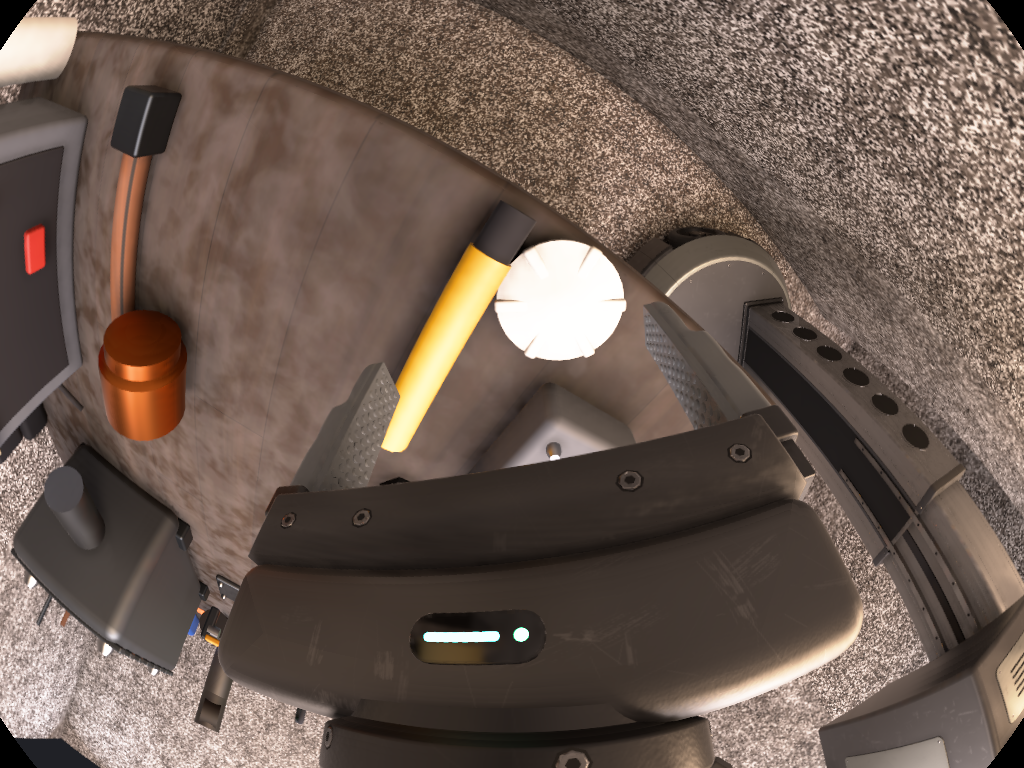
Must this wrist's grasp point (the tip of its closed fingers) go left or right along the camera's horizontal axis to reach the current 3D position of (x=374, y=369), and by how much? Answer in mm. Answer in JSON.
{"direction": "left", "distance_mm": 59}

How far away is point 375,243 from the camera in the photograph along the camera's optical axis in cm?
21.0

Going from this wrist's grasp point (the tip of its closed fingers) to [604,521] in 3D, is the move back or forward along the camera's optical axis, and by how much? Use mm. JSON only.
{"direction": "back", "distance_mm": 99}

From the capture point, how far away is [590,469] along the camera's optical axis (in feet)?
0.204

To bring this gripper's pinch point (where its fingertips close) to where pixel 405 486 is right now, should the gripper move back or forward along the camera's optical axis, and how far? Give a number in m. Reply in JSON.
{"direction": "back", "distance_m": 0.083}

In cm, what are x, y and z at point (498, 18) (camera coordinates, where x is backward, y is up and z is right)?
(-61.2, 93.7, -3.5)

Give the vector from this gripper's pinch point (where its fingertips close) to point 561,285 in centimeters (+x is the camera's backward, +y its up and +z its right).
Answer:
(-5.8, 4.5, 2.9)

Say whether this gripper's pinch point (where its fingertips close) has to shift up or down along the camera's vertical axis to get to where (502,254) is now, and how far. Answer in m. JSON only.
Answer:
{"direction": "up", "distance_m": 0.058}

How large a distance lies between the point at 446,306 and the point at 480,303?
2.0 centimetres

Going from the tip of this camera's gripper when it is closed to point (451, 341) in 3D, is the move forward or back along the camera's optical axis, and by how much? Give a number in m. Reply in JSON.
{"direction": "forward", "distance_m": 0.062}

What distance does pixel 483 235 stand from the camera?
191 mm

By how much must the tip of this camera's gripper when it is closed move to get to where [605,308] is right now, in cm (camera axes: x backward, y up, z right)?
(-6.7, 3.4, 5.7)

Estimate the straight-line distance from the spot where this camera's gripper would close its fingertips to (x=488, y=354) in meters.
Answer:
0.104

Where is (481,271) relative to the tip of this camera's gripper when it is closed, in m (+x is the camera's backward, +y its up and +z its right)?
(-0.043, 0.048, -0.017)

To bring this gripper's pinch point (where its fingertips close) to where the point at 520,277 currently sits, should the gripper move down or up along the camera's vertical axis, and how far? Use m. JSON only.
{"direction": "up", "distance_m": 0.050}

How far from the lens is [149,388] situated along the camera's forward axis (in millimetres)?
187

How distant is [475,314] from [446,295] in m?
0.020

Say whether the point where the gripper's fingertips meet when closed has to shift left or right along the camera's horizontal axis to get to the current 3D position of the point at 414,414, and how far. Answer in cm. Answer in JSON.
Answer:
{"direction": "left", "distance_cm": 6.6}

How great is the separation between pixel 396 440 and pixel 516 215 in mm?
167

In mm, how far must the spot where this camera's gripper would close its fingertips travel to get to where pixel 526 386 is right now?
119
